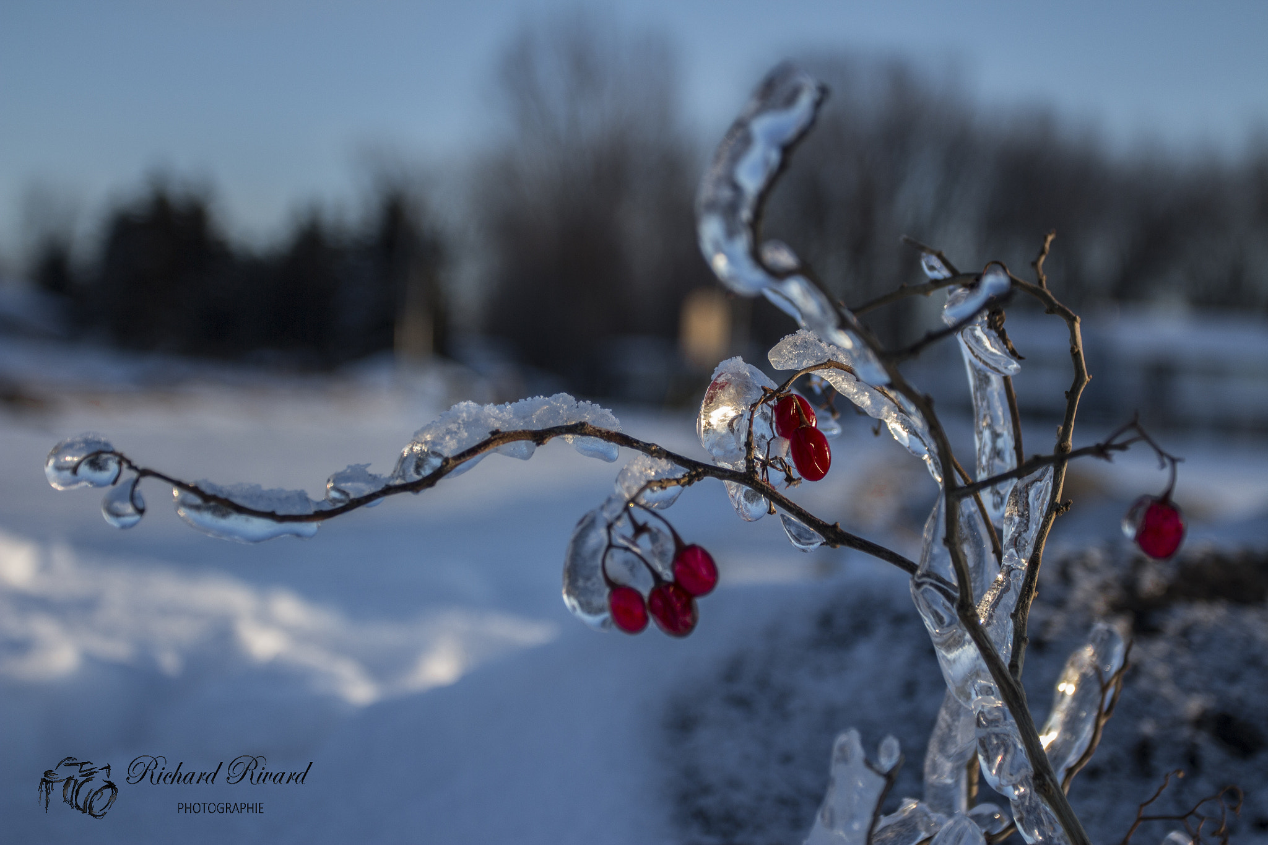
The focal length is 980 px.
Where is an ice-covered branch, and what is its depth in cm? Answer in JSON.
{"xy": [306, 512], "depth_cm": 18.4}
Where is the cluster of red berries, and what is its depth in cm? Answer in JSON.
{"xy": [667, 595], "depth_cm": 19.9}
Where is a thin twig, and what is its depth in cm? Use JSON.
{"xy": [548, 434], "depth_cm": 18.9}
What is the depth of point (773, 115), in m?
0.140
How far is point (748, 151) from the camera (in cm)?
14.1
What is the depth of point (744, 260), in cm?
14.3
